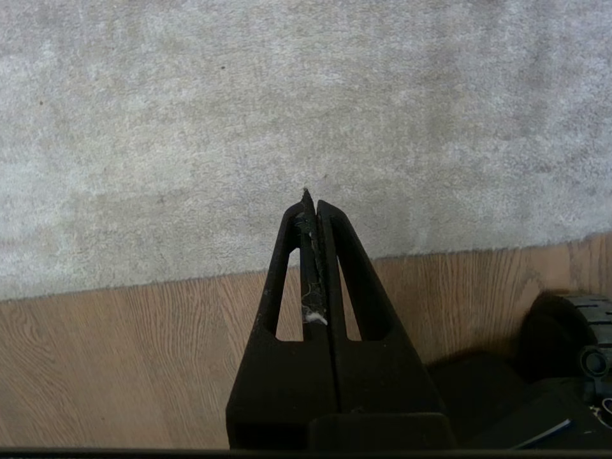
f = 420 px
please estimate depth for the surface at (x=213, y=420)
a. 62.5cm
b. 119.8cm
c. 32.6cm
a
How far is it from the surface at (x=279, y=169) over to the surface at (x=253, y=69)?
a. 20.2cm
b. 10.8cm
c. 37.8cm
b
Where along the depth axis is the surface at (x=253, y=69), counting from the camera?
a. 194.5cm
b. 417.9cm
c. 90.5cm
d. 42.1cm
d
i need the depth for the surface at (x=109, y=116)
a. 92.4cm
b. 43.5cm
b
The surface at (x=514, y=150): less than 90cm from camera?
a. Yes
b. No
a
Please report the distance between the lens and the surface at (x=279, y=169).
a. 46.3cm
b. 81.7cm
a
